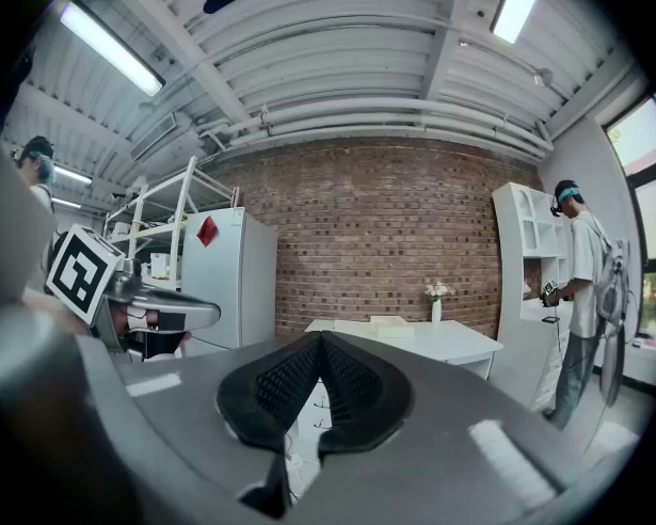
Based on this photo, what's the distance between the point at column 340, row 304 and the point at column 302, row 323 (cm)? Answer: Best guess: 38.5 cm.
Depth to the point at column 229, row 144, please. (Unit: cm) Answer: About 134.8 cm from the camera.
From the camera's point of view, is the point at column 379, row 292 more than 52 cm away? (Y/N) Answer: Y
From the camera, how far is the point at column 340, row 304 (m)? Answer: Its depth is about 1.331 m.
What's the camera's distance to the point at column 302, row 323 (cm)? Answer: I'd say 136.9 cm.
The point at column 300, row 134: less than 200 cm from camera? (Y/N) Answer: Y
